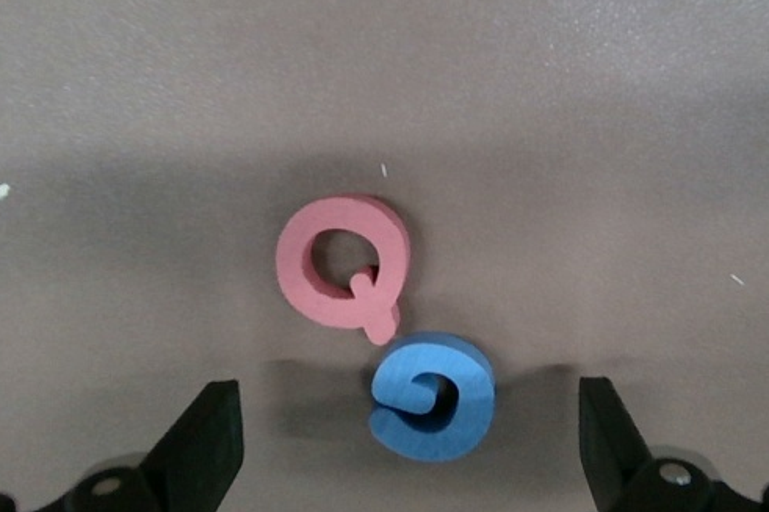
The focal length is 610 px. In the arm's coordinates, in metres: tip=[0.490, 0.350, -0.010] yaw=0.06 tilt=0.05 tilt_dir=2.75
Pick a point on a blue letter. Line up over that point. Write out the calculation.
Blue letter: at (434, 396)
Spot straight below the gripper: (409, 392)
Gap right in the picture ≈ 0.007 m
Gap up in the picture ≈ 0.005 m
Picture right, in the arm's axes = (cos(yaw), sin(yaw)) = (cos(0.06), sin(0.06)) = (0.998, 0.060)
Picture up, in the arm's axes = (-sin(yaw), cos(yaw)) = (-0.060, 0.998)
Move = gap right × picture right + gap up × picture up = 0.007 × (0.998, 0.060) + 0.005 × (-0.060, 0.998) = (0.007, 0.005) m
Goal = tip + move = (0.490, 0.350) + (0.007, 0.005) = (0.497, 0.355) m
Distance to move = √(0.007² + 0.005²) = 0.009 m
Lined up to begin with (within 0.02 m)? 0.009 < 0.02, so yes
